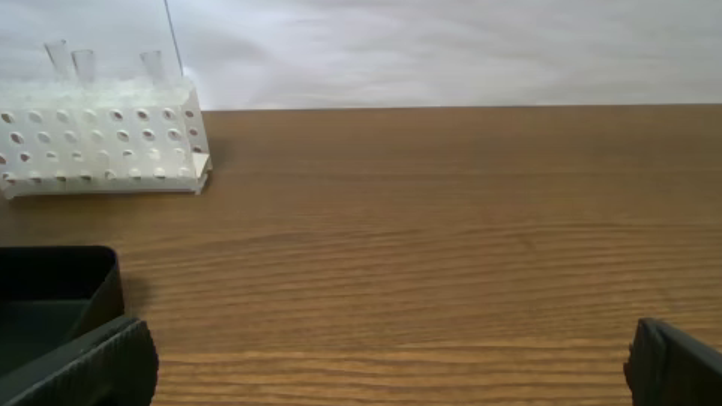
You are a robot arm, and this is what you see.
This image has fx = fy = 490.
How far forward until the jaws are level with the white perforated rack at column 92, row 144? ~29.4 centimeters.
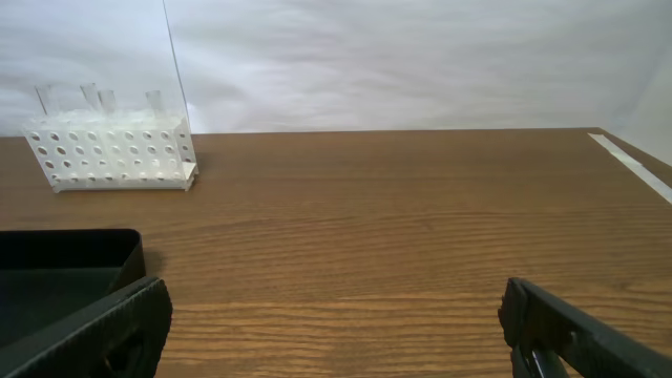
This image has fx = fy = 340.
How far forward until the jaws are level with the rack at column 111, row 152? ~29.1 centimeters.
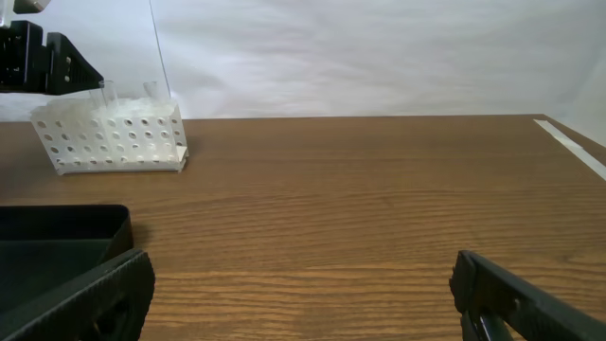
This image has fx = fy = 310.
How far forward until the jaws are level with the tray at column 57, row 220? ~15.0 centimeters.
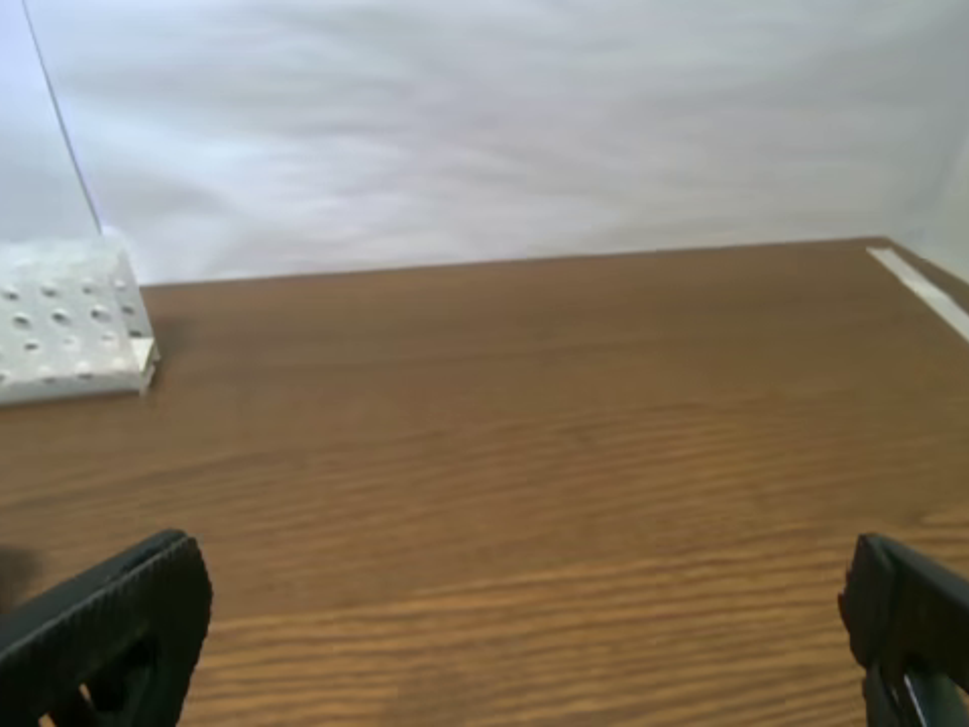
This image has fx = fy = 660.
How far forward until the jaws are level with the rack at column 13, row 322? ~25.4 centimeters.
